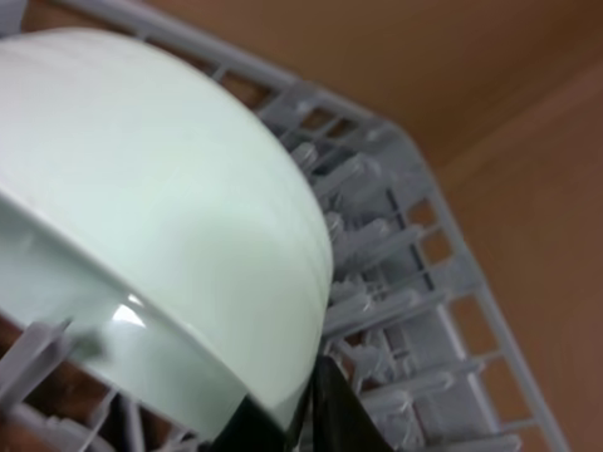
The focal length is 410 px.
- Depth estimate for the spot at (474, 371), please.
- Roughly 0.327 m.
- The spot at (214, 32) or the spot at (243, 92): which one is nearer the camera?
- The spot at (214, 32), I think.
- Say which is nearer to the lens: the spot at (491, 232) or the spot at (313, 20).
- The closer one is the spot at (313, 20).
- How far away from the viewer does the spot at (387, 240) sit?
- I'd estimate 0.334 m.
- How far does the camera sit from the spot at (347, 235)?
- The camera is 0.300 m from the spot at (347, 235).
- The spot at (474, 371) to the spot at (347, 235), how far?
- I'd say 0.154 m.
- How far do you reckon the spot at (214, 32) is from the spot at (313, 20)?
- That's roughly 0.062 m.
